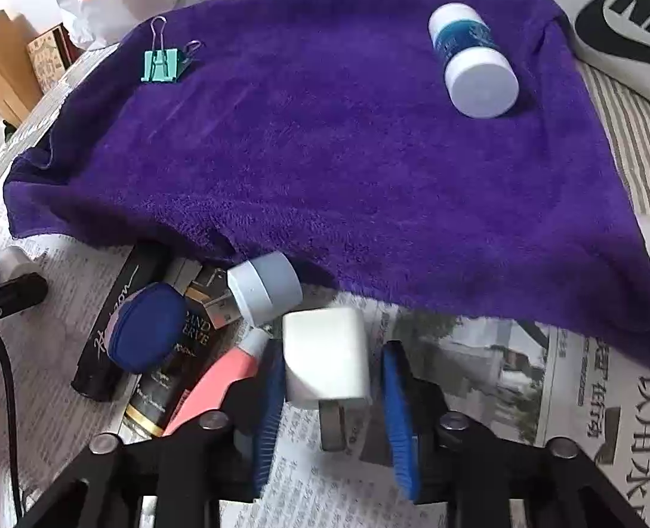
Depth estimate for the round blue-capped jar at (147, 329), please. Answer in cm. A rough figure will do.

12

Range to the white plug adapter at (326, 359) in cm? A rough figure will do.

10

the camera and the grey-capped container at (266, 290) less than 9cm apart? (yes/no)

No.

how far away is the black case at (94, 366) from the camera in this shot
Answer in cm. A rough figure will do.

13

